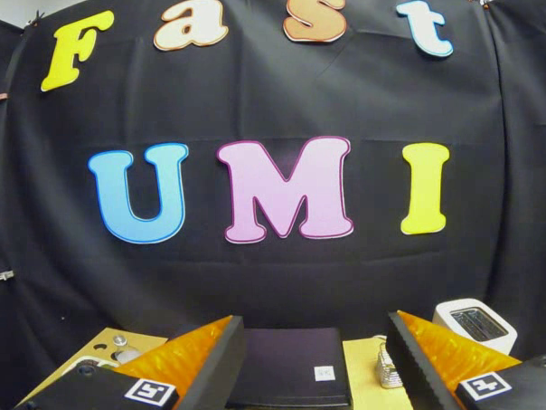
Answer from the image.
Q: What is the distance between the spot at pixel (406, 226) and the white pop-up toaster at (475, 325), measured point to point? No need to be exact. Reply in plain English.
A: 16 in
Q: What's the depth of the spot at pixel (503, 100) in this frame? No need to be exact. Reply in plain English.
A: About 29 in from the camera.
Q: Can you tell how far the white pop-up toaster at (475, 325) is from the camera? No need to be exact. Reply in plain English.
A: Looks like 17 in.
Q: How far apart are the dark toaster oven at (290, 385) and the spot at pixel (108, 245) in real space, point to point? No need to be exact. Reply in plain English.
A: About 28 in, straight-line.
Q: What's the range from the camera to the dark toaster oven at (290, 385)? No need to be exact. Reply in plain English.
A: That's 14 in.
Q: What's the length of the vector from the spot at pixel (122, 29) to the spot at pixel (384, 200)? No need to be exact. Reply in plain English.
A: Approximately 42 in.
